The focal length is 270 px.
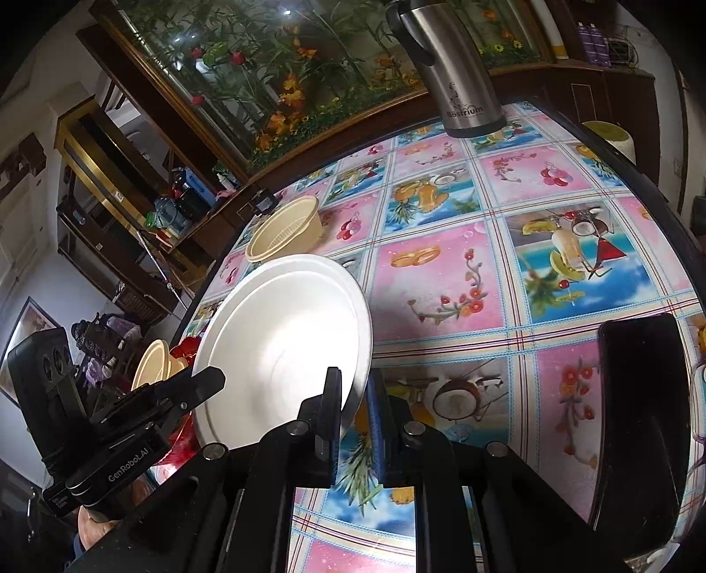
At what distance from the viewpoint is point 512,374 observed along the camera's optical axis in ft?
0.508

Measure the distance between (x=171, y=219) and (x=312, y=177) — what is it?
1.541 m

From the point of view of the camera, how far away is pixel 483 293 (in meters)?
0.205

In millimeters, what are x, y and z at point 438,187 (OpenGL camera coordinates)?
(122, 159, -331)

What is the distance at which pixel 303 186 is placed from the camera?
637 mm

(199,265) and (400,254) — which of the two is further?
(199,265)

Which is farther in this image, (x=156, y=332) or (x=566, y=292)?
(x=156, y=332)

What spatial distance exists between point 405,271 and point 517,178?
0.632 feet

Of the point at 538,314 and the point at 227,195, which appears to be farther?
the point at 227,195

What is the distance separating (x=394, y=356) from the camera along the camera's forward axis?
0.216 m

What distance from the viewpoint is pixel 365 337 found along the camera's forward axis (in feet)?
0.411

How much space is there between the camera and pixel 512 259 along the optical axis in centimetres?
20.5

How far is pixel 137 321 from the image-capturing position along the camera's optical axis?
10.796 ft

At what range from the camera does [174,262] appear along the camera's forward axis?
6.760ft

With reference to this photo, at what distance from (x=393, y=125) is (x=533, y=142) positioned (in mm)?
970

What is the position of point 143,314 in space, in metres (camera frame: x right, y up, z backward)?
(-3.190, -0.164, -3.314)

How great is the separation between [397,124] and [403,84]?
0.702 feet

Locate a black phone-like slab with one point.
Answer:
[639, 423]
